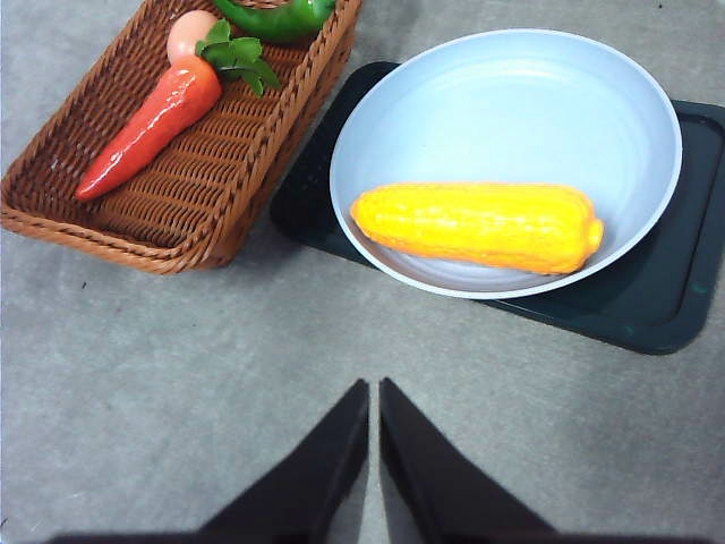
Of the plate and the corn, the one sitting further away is the plate.
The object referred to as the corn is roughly 13.0 cm long.
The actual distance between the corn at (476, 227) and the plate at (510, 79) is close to 14.1 cm.
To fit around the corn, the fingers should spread 4.3 cm.
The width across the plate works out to 19.3 cm.
